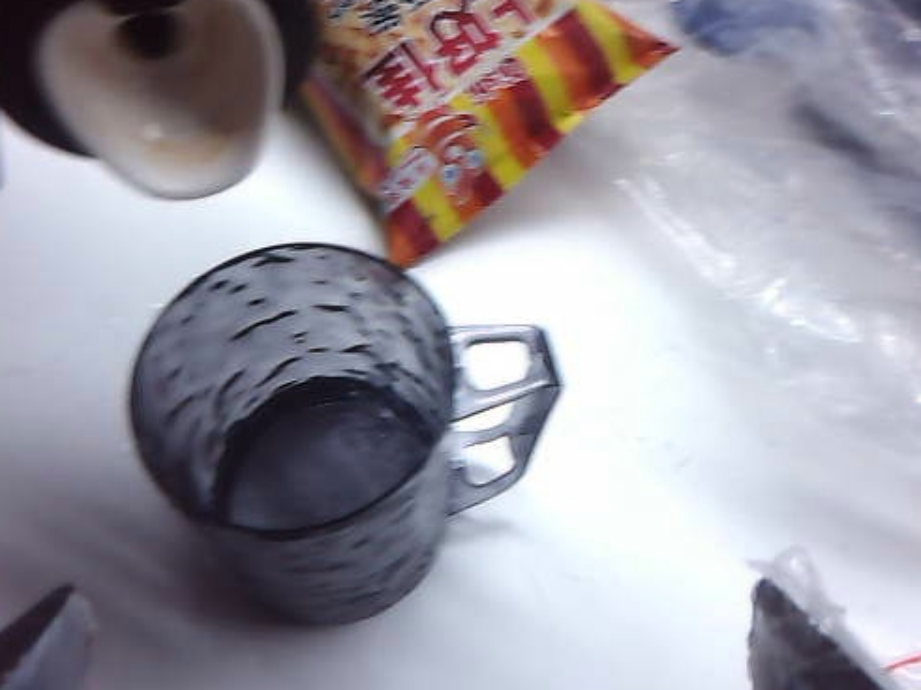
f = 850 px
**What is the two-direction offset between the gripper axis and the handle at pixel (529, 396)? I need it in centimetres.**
The alignment correction needed for the handle at pixel (529, 396) in the gripper's own frame is 1.5 cm to the right and 7.5 cm down.

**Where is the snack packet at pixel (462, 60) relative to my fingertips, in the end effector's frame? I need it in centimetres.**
Move 1.1 cm to the left, 2.5 cm down and 25.2 cm forward.

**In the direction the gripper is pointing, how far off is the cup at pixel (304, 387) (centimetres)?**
Still 14.9 cm.

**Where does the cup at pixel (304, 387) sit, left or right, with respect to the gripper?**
The cup at pixel (304, 387)? left.

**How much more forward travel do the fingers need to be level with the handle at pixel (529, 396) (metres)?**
Looks like 0.118 m.

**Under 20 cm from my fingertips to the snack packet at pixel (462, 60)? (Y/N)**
N

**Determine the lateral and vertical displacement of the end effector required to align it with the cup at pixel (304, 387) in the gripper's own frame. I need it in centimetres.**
To line the gripper up with the cup at pixel (304, 387) in its own frame, it should move 5.7 cm to the left and 9.9 cm down.

